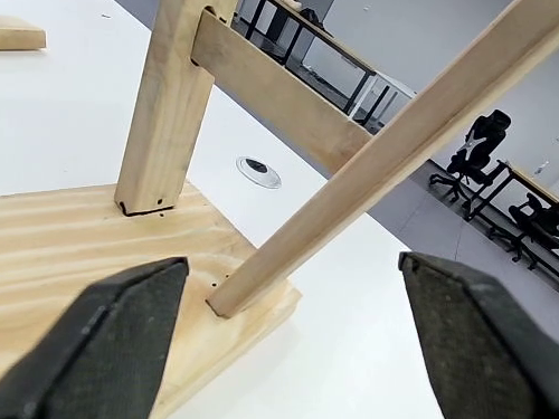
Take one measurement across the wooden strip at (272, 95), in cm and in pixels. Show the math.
True span ≈ 2.3 cm
Opposite edges: (258, 114), (289, 73)
Apparent span = √((289 − 258)² + (114 − 73)²) = 51 px
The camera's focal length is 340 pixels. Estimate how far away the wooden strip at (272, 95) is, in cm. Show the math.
Depth = focal length × true span / apparent span = 340 × 2.3 / 51 = 15.3 cm
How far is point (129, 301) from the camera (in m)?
0.067
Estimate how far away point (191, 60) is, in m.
0.170
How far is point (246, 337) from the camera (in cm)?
18.2
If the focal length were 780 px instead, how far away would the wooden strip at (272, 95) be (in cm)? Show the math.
Depth = focal length × true span / apparent span = 780 × 2.3 / 51 = 35.2 cm
